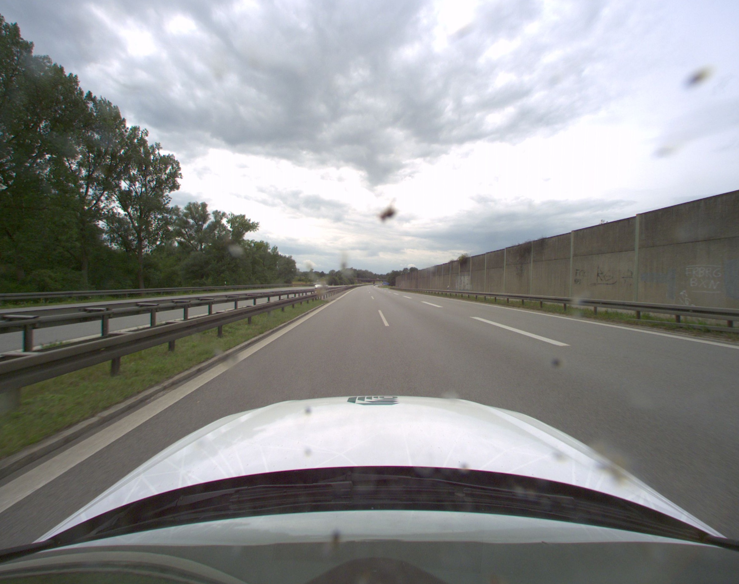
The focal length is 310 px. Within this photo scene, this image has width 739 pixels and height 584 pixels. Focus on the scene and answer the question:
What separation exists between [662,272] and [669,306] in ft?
10.0

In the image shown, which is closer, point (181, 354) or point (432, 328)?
point (181, 354)

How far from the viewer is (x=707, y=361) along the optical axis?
5.84 m

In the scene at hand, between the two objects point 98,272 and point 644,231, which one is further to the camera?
point 98,272

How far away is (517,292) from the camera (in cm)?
2274

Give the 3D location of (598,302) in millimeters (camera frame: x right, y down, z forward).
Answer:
(9185, 381, 12391)

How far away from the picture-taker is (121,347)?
4364 mm

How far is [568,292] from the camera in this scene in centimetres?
1701

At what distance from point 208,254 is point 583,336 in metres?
84.5

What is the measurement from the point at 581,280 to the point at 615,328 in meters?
6.93

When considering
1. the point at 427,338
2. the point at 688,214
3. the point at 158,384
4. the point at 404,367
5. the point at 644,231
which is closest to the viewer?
the point at 158,384

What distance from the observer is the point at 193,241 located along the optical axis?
77.5m

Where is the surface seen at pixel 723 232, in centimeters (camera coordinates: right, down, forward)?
(1112, -185, 960)

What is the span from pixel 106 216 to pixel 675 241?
233ft

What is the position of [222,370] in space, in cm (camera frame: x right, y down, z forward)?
(-263, 138, 553)

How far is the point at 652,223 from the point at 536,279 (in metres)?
8.33

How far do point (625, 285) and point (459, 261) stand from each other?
22080 mm

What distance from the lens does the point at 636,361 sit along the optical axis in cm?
587

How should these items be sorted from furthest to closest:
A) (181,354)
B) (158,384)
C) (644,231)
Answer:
(644,231) > (181,354) > (158,384)

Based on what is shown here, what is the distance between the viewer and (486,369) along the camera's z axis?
5.39m

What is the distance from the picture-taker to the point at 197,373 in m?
5.30

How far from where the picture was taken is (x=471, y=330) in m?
9.73

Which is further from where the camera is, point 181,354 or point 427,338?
point 427,338
